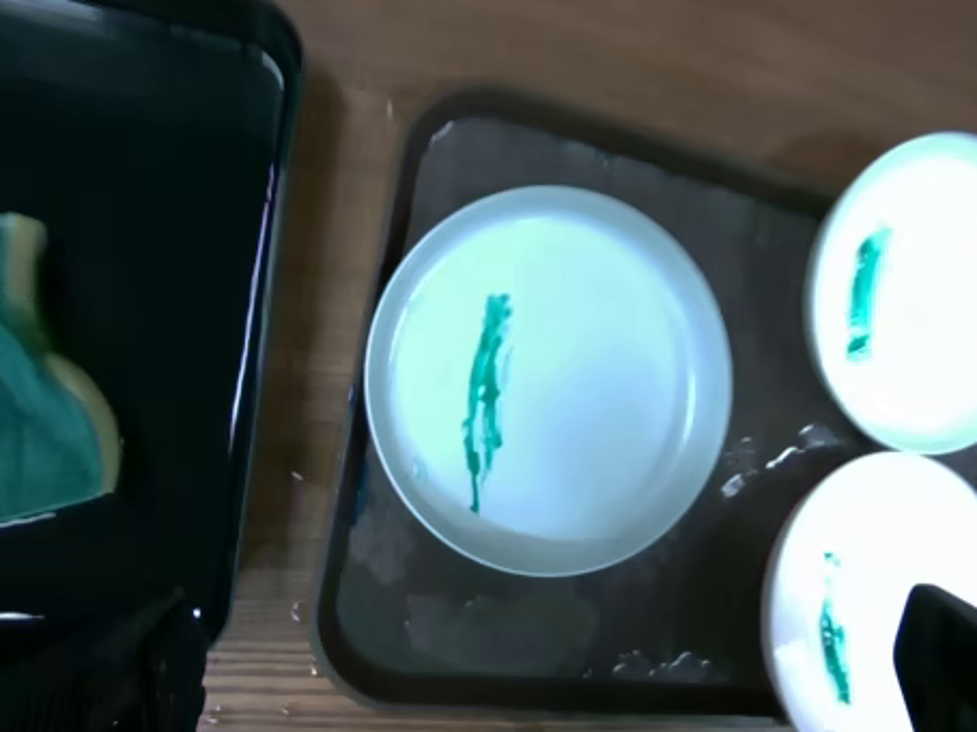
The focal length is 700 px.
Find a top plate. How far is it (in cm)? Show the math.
Position in the image: (551, 349)
Edges: (548, 188), (548, 573)
Span in the image = 573 - 188 = 385 px
True span ≈ 18.6 cm
Depth = focal length · true span / span in the image = 700 · 18.6 / 385 = 33.8 cm
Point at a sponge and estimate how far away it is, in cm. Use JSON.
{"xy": [5, 416], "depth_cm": 25.4}
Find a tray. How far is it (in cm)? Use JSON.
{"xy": [446, 634], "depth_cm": 33.6}
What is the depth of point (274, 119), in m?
0.313
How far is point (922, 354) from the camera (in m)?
0.427
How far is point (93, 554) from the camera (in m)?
0.286
